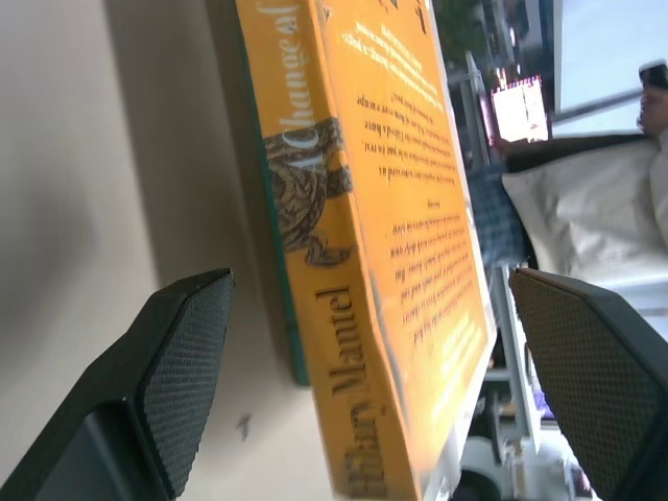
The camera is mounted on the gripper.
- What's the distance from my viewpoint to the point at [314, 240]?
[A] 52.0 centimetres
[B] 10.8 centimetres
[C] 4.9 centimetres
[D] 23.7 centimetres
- B
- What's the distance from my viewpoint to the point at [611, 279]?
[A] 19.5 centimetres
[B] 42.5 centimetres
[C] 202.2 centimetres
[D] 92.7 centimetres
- D
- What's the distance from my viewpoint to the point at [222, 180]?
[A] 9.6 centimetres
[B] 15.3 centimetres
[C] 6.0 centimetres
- B
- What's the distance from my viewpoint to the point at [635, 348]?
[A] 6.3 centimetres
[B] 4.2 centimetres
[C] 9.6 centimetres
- A
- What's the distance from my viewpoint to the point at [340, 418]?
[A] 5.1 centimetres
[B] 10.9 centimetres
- B
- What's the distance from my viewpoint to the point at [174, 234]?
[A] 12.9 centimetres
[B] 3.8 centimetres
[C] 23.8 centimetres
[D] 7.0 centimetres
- A
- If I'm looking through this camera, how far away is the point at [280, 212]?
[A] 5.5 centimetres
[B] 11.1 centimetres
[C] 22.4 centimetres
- B
